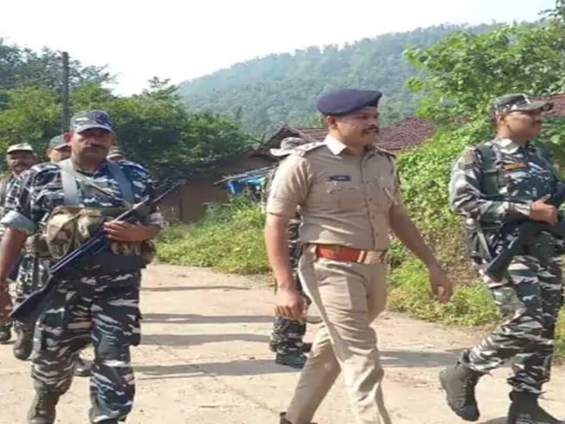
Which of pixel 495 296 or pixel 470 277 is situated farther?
pixel 470 277

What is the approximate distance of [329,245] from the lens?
414 cm

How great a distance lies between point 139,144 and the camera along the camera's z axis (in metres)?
28.2

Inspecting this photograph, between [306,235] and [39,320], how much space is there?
1.45 metres

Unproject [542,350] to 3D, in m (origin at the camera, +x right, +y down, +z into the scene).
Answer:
(1.38, 0.73, 4.74)

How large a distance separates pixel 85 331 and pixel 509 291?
2222mm

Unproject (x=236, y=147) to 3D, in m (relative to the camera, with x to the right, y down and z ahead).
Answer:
(-1.49, -2.08, 29.15)

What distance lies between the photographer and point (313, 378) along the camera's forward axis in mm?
4361

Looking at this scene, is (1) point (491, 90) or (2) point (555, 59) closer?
(1) point (491, 90)

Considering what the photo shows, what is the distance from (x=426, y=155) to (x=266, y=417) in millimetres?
7791

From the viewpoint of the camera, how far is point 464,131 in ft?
40.1

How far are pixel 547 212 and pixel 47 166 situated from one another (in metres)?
2.58

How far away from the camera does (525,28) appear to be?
1504cm

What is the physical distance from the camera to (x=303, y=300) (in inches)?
160

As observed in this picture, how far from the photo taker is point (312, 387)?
436cm

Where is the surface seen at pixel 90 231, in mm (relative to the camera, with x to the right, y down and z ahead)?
(-943, 94, 4439)

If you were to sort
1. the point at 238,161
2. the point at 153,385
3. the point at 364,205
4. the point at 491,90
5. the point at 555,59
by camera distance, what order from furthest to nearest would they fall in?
the point at 238,161
the point at 555,59
the point at 491,90
the point at 153,385
the point at 364,205

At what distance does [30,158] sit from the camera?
727cm

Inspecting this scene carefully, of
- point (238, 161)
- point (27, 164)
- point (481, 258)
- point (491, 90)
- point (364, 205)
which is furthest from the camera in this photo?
point (238, 161)

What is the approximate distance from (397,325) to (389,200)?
4559 mm

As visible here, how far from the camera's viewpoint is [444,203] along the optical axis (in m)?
11.3

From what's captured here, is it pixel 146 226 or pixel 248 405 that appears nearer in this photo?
pixel 146 226

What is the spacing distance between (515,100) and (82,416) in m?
3.09
